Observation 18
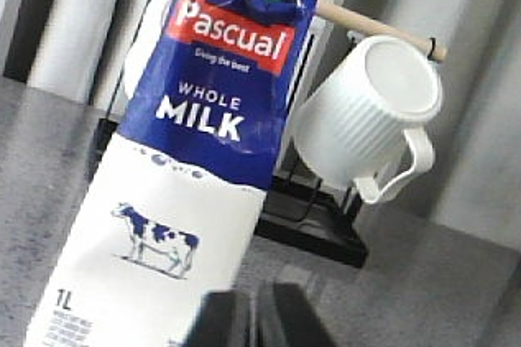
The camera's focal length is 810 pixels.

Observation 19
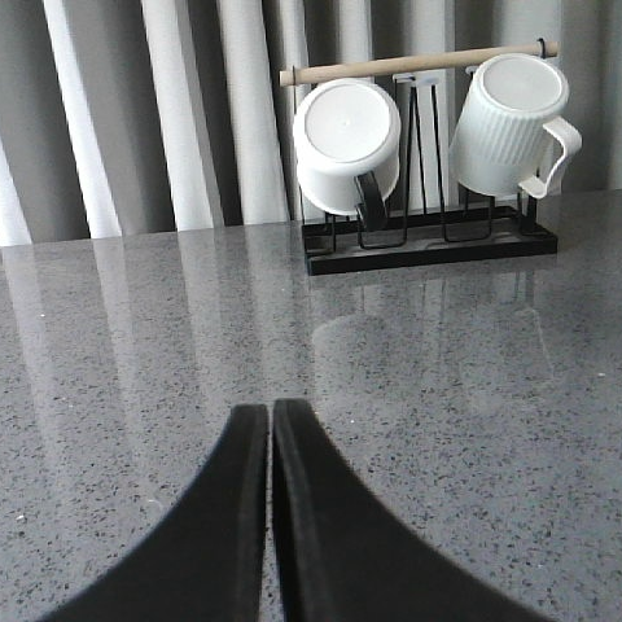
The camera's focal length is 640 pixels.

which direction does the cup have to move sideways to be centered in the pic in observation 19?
left
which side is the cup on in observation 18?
right
